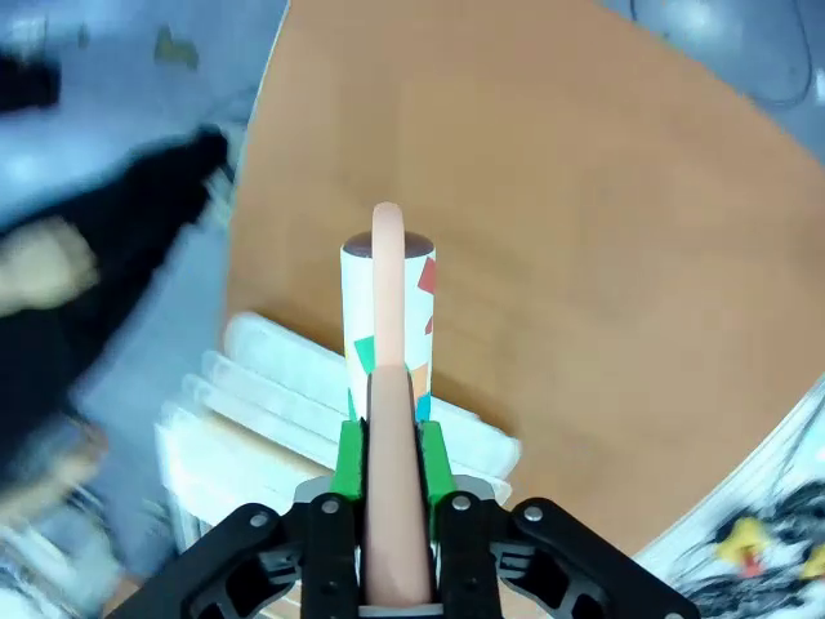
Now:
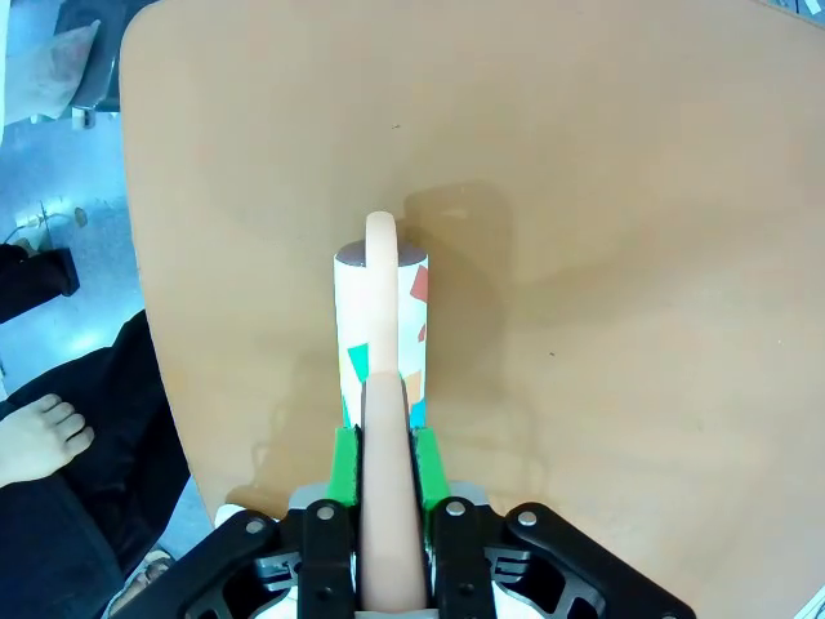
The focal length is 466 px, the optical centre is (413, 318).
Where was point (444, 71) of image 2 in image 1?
[554, 57]
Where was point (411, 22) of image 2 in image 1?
[545, 20]
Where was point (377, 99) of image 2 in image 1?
[505, 57]
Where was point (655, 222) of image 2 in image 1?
[647, 187]
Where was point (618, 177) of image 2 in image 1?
[633, 154]
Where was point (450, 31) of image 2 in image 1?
[567, 35]
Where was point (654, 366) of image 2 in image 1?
[620, 276]
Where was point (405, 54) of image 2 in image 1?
[534, 37]
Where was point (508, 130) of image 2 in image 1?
[580, 106]
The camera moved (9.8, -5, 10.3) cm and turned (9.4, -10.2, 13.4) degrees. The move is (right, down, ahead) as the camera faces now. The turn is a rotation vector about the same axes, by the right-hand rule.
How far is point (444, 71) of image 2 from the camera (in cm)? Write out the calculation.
In image 1: (554, 57)
Lens distortion: too large to triangulate
Depth by eye: about 19.2 cm
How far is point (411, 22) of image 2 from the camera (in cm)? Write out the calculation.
In image 1: (545, 20)
Lens distortion: too large to triangulate
Depth by eye: about 18.5 cm
